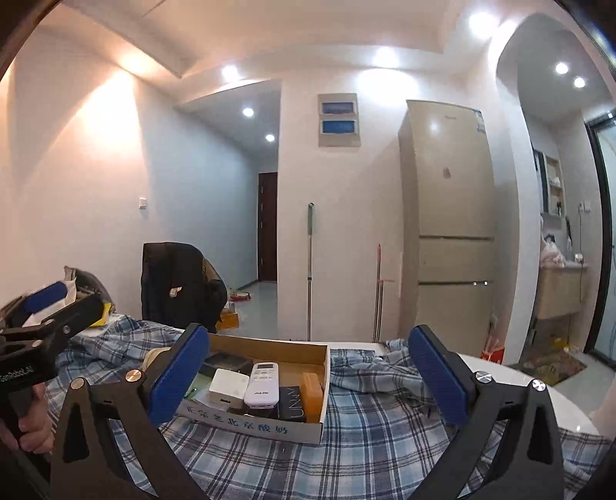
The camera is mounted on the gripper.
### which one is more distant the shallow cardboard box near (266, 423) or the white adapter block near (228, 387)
the white adapter block

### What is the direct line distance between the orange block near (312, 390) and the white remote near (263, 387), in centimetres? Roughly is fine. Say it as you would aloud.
six centimetres

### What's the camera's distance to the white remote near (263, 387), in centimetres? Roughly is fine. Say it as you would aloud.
twenty-six centimetres

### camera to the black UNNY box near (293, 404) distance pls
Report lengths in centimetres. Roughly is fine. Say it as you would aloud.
twenty-five centimetres

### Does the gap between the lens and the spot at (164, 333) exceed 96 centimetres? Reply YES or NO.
NO

